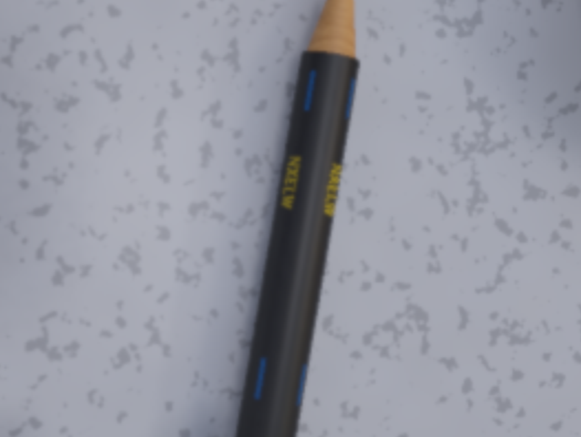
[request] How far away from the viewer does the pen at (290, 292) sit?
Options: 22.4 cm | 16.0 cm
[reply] 16.0 cm
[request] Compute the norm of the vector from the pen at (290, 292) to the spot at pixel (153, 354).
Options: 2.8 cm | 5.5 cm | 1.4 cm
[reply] 2.8 cm
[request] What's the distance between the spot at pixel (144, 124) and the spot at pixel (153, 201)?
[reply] 1.4 cm.
